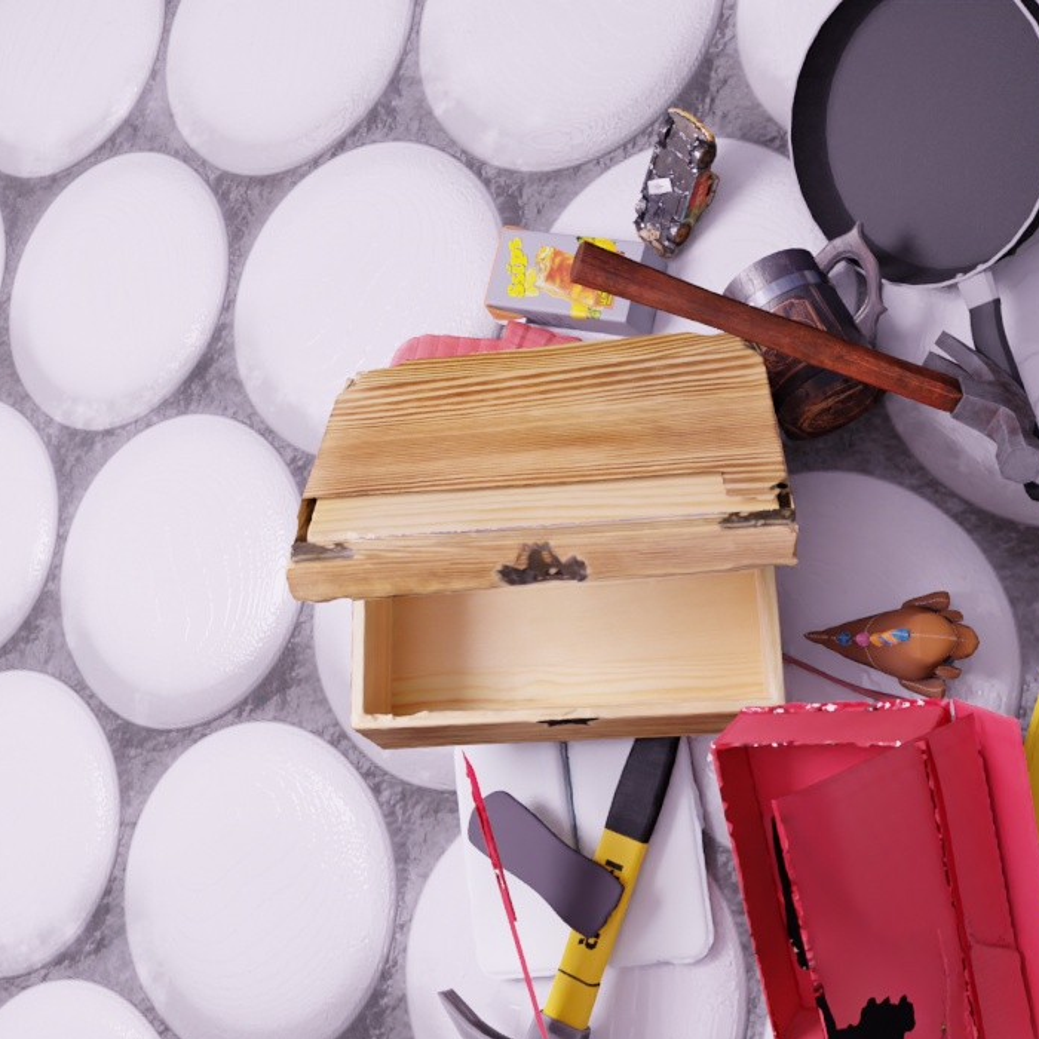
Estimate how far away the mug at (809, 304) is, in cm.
92.8
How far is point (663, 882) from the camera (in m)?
0.959
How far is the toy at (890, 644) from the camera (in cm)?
86.8
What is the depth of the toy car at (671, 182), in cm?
100.6
